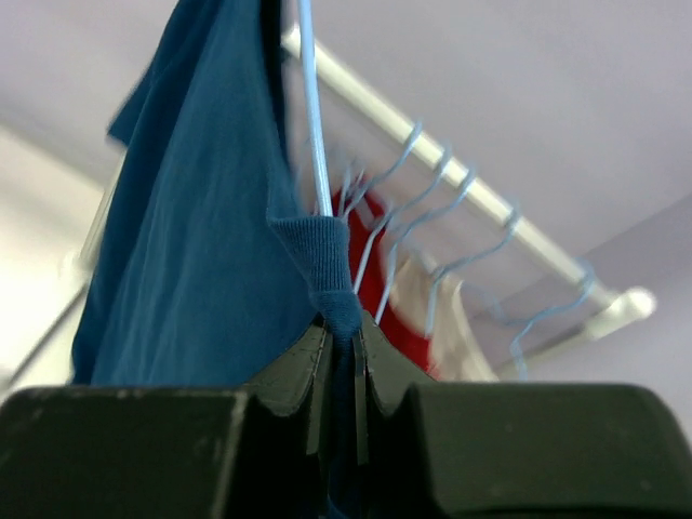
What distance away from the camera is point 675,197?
550 mm

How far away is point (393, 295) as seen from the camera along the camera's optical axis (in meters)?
0.493

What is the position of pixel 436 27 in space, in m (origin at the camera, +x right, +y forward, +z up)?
(0.104, 0.469, 0.256)

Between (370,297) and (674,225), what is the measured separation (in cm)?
40.6

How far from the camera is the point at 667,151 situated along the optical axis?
20.28 inches

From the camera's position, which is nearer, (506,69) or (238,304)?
(238,304)

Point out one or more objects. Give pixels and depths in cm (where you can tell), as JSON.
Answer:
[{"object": "hanger wire", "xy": [314, 108]}, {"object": "t-shirt", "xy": [195, 238], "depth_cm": 21.4}]

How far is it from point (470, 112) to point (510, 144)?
0.069 m

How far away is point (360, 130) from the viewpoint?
55.3 centimetres

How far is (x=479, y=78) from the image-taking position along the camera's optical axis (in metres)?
0.496

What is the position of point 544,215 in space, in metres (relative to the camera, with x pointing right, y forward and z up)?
(0.289, 0.606, 0.060)

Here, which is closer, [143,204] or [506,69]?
[143,204]

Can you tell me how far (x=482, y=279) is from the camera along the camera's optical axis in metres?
0.647

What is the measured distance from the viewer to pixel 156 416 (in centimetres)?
3.2

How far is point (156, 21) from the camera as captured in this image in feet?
1.701

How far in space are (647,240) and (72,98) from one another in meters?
0.827

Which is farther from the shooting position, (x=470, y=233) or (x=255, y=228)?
(x=470, y=233)

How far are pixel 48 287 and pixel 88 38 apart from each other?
332 millimetres
